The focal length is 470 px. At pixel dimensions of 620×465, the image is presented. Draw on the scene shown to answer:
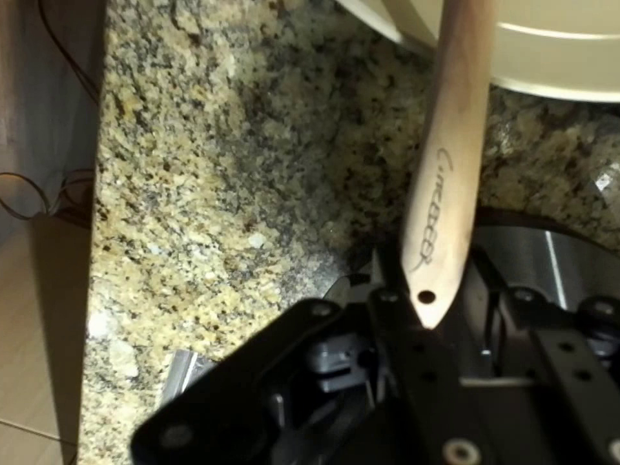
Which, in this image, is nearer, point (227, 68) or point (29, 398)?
point (227, 68)

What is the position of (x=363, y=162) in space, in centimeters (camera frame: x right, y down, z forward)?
(3.7, -4.8, 31.9)

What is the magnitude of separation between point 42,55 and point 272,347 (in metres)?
1.481

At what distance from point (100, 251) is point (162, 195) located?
9.9cm

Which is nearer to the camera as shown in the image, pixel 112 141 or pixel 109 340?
pixel 112 141

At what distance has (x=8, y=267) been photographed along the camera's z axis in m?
1.362

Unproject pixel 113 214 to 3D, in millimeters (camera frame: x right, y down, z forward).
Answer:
(-157, -15, 396)

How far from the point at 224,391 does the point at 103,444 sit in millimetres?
700

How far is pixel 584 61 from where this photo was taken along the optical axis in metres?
0.158

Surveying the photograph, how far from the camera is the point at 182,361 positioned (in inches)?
21.05

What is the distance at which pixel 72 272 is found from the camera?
1.414 m

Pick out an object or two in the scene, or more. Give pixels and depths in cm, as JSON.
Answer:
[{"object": "spatula", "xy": [448, 161], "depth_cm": 14.1}]

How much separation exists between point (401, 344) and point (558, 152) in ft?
0.805

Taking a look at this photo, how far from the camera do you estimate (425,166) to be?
0.474 ft

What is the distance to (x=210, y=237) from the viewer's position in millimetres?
392

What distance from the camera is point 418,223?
14.9 cm

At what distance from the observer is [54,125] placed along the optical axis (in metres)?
1.455

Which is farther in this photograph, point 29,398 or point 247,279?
point 29,398
